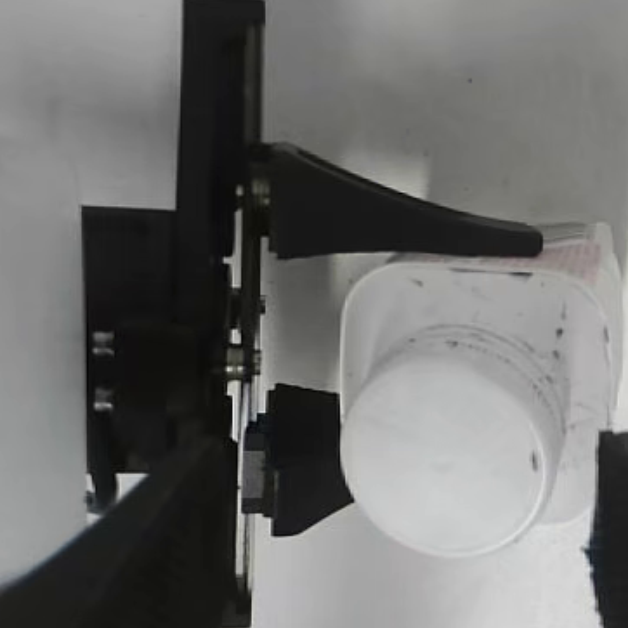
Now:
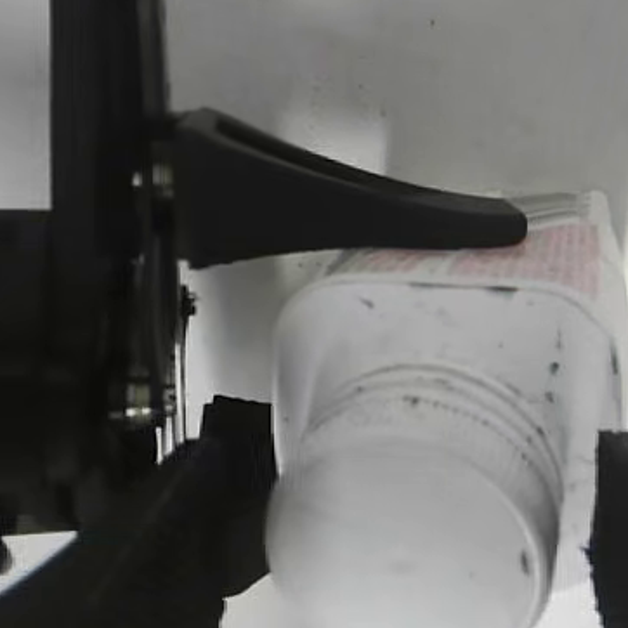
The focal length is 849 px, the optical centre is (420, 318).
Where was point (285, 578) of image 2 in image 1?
[353, 473]
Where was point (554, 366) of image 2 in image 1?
[559, 331]
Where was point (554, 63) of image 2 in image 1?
[568, 117]
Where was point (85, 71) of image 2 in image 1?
[207, 107]
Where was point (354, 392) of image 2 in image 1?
[407, 342]
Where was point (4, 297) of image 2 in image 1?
[139, 273]
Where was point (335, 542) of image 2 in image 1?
[393, 445]
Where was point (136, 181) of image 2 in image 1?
[239, 191]
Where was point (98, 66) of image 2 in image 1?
[216, 104]
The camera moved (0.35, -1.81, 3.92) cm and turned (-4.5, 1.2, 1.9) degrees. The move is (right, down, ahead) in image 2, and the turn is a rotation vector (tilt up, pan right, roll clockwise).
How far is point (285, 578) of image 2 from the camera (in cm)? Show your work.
Same point in image 1: (353, 473)
Lens distortion: small
Without the rotation = (353, 473) rotated by (4.5, -1.2, -1.9) degrees = (340, 408)
Parallax in y = 408 - 578 = -170 px
Pixels from centre = 408 - 318 = 90 px
Depth = (focal length · move down - pixels from centre · move ahead) / parallax = (849 · (-1.81) - 90 · 3.92) / (-170) = (-1536.69 - 352.8) / (-170) = -1889.49 / (-170) = 11.1 cm
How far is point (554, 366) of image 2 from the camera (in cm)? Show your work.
Same point in image 1: (559, 331)
Lens distortion: small
Without the rotation = (559, 331) rotated by (4.5, -1.2, -1.9) degrees = (540, 260)
Parallax in y = 260 - 366 = -106 px
Pixels from centre = 260 - 318 = -58 px
Depth = (focal length · move down - pixels from centre · move ahead) / parallax = (849 · (-1.81) - (-58) · 3.92) / (-106) = (-1536.69 - (-227.36)) / (-106) = -1309.33 / (-106) = 12.4 cm
